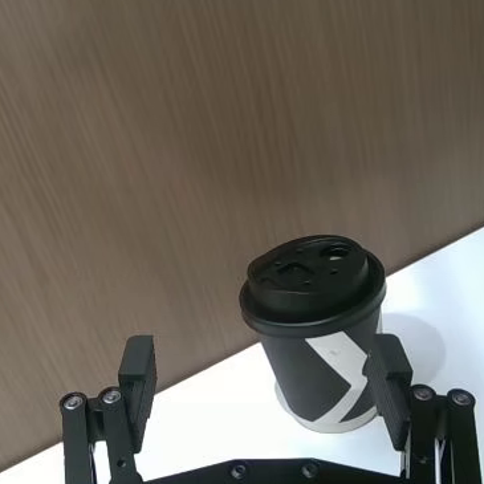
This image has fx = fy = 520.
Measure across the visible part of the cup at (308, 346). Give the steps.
Actual span ≈ 12.2 cm
Edge pixels: (302, 425), (317, 236)
Span in the image = √((317 − 302)² + (425 − 236)²) = 190 px
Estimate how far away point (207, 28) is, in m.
0.349
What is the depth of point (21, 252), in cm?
34.1
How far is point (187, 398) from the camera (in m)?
0.400
